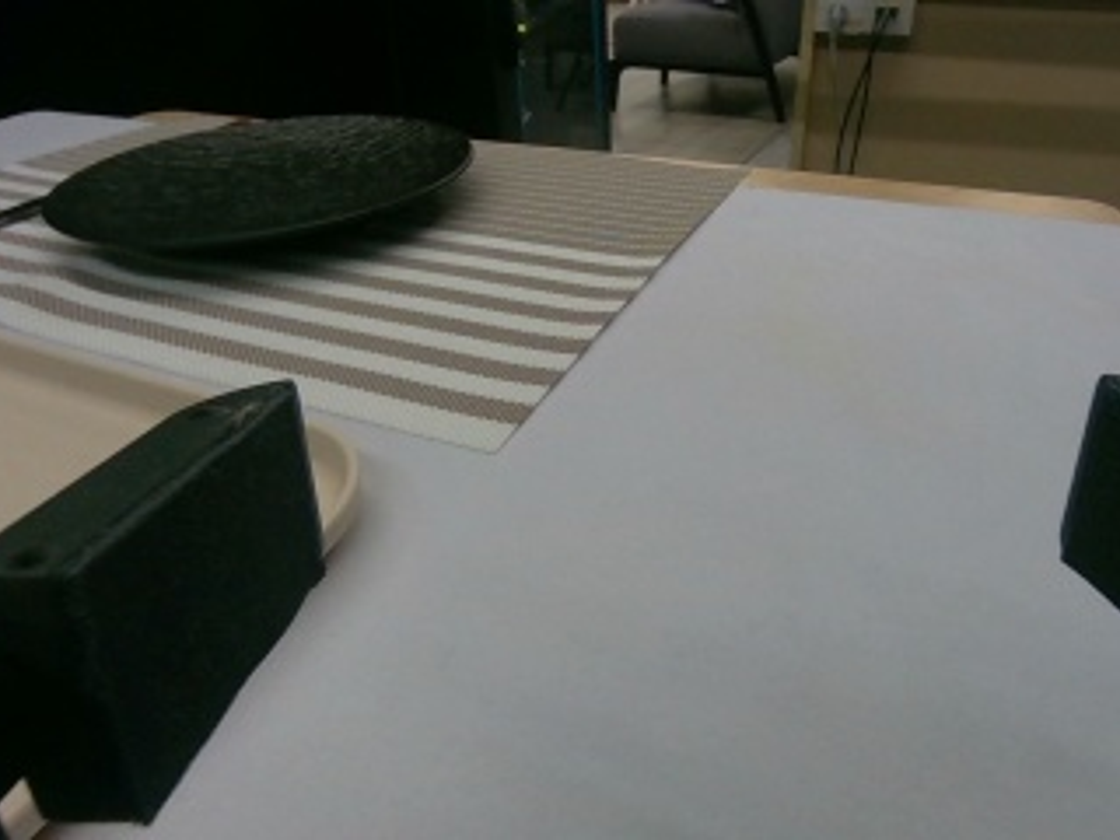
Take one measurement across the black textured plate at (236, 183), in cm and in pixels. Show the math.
Real size ≈ 20.2 cm
Edge pixels: (47, 218), (471, 143)
Apparent size = sqrt((471 - 47)^2 + (218 - 143)^2) = 431 px
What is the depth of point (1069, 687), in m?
0.16
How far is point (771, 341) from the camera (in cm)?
28.3
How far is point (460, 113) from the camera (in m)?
1.56
